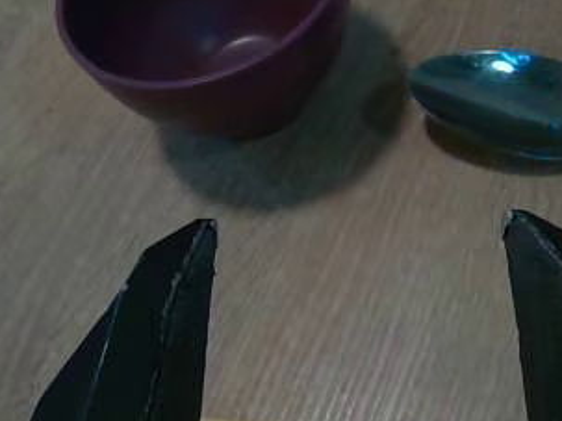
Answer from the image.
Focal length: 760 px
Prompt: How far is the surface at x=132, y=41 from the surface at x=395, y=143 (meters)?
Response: ~0.105 m.

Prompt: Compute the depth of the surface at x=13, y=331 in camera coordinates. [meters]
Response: ~0.277 m.

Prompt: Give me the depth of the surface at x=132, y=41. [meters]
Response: ~0.279 m.

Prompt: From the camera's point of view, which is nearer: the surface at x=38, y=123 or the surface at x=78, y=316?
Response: The surface at x=78, y=316.

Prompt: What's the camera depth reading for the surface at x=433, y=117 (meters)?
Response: ~0.257 m.

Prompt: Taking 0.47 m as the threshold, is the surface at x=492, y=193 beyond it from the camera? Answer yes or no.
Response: No.

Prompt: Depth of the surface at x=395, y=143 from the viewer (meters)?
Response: ~0.273 m.

